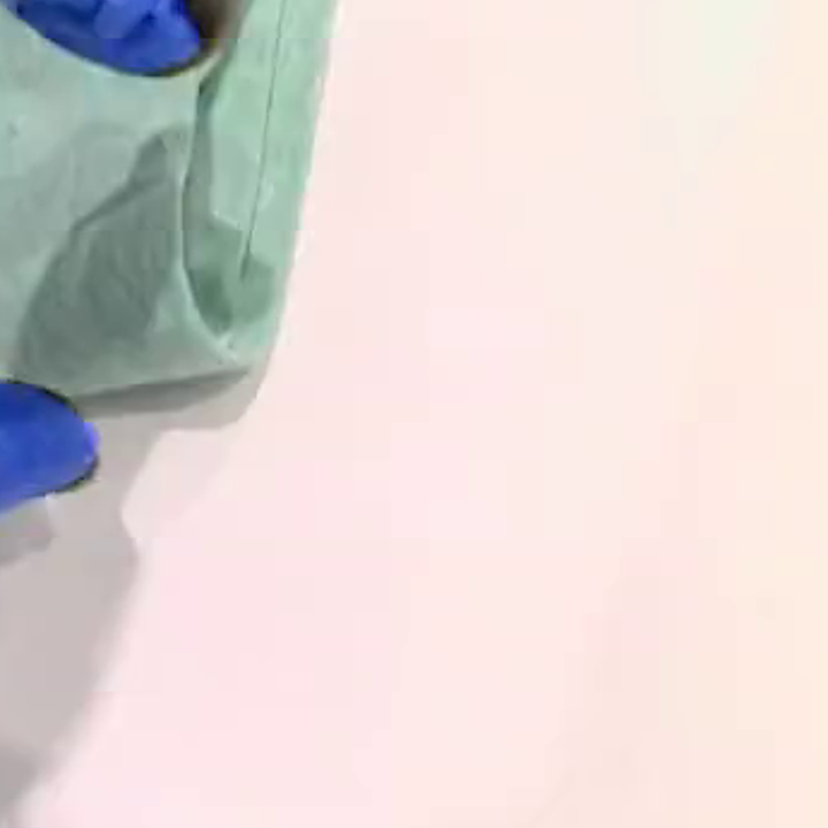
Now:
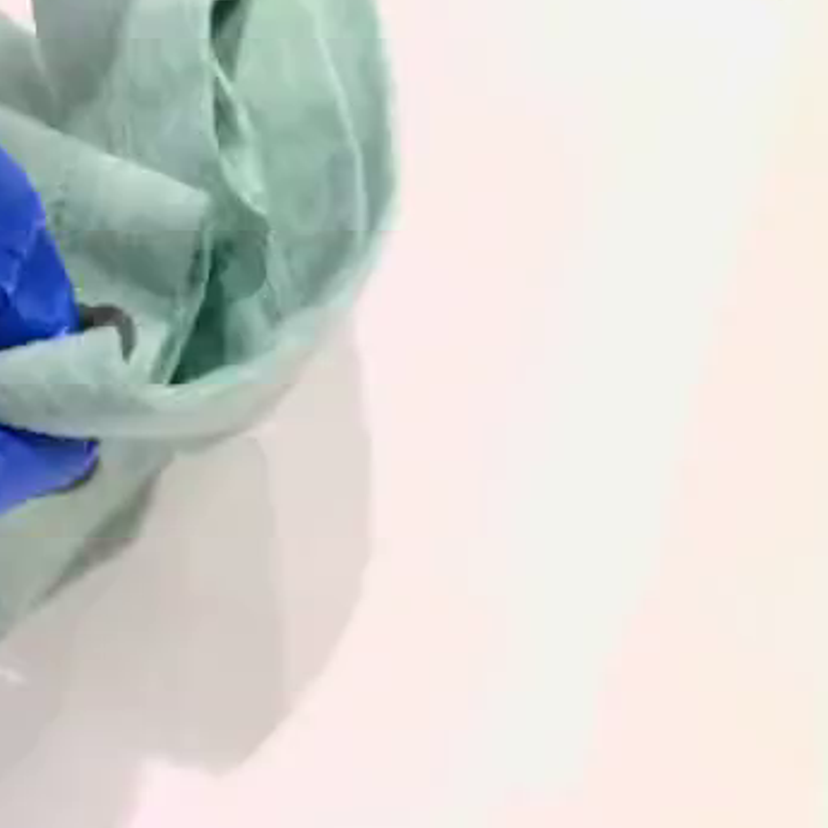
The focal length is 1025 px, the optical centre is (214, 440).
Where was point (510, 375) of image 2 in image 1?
[424, 356]
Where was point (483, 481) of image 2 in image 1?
[395, 479]
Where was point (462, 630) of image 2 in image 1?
[372, 656]
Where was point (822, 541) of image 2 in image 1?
[790, 537]
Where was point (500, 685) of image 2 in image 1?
[418, 722]
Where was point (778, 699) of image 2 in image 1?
[747, 731]
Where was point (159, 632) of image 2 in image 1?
[24, 671]
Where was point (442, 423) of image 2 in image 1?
[348, 414]
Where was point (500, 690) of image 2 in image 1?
[418, 728]
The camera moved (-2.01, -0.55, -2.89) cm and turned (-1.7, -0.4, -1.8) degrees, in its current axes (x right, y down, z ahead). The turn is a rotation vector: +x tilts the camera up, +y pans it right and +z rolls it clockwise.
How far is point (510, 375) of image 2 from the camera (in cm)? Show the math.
Same point in image 1: (424, 356)
Lens distortion: small
Corrected for the turn = (424, 356) rotated by (1.7, 0.4, 1.8) degrees = (435, 332)
Parallax in x = 435 - 510 = -75 px
Pixels from centre = 435 - 214 = 221 px
Depth = (focal length * move right - pixels from centre * move ahead) / parallax = (1025 * (-2.01) - 221 * (-2.89)) / (-75) = (-2060.25 - (-638.69)) / (-75) = -1421.56 / (-75) = 19.0 cm
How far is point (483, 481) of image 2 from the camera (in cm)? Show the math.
Same point in image 1: (395, 479)
Lens distortion: small
Corrected for the turn = (395, 479) rotated by (1.7, 0.4, 1.8) degrees = (401, 454)
Parallax in x = 401 - 483 = -82 px
Pixels from centre = 401 - 214 = 187 px
Depth = (focal length * move right - pixels from centre * move ahead) / parallax = (1025 * (-2.01) - 187 * (-2.89)) / (-82) = (-2060.25 - (-540.43)) / (-82) = -1519.82 / (-82) = 18.5 cm
